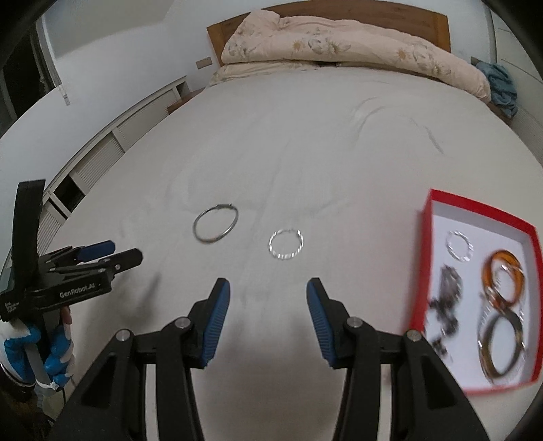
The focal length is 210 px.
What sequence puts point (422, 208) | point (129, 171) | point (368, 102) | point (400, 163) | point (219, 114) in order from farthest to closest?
point (219, 114)
point (129, 171)
point (368, 102)
point (400, 163)
point (422, 208)

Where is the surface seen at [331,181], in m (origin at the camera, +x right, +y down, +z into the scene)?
(0.090, -0.068, 0.284)

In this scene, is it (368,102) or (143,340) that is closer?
(143,340)

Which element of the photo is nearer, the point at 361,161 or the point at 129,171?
the point at 361,161

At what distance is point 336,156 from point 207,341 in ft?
1.07

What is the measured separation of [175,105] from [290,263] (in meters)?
1.91

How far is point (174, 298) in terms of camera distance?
0.22m

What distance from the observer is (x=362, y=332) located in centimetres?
6.9

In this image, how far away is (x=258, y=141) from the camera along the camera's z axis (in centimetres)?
41.0

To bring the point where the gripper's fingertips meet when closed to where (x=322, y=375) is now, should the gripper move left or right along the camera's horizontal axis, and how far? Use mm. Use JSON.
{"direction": "right", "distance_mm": 45}

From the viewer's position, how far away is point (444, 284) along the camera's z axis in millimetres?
153

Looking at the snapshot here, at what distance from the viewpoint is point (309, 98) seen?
0.54 metres

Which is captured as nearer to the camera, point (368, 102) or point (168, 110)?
point (368, 102)

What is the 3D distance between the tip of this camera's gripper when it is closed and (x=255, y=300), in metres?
0.08

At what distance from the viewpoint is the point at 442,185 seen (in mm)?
230

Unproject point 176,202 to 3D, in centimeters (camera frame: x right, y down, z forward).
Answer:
(-16.4, -4.8, 34.3)

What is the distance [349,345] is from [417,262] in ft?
0.56

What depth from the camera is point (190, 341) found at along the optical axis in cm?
7.0

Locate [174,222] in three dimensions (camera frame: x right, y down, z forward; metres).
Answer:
(-0.151, -0.011, 0.311)

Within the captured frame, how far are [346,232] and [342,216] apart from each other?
0.081 feet

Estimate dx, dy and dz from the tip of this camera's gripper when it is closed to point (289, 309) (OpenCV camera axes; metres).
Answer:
(0.019, 0.040, 0.059)

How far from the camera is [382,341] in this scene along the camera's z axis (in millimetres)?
68

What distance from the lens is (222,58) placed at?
39.72 inches

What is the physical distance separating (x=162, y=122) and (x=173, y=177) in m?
0.71

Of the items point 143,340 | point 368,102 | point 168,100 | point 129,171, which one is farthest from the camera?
point 168,100

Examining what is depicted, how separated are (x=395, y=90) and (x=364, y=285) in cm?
72.8

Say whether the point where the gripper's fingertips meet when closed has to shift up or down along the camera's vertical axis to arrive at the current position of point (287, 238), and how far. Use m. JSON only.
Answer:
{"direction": "up", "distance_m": 0.026}
